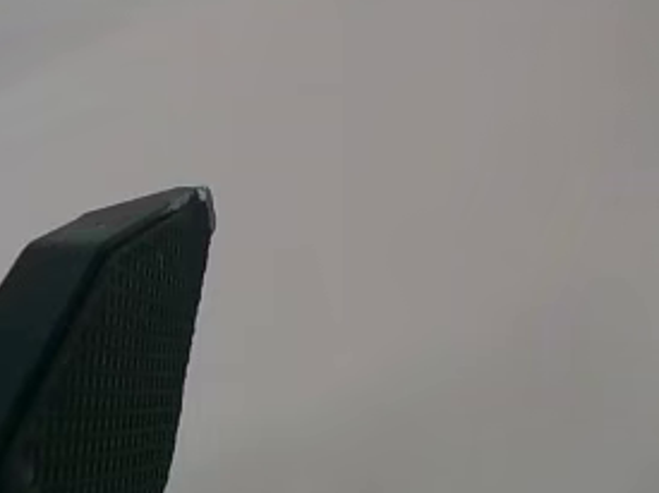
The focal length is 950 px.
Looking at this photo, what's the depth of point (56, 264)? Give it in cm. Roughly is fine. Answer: 8
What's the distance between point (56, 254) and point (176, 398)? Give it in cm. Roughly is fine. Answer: 2
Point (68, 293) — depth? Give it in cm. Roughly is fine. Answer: 7
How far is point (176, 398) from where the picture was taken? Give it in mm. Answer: 94
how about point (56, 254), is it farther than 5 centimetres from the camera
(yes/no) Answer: Yes.
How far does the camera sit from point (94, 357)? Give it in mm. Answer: 74
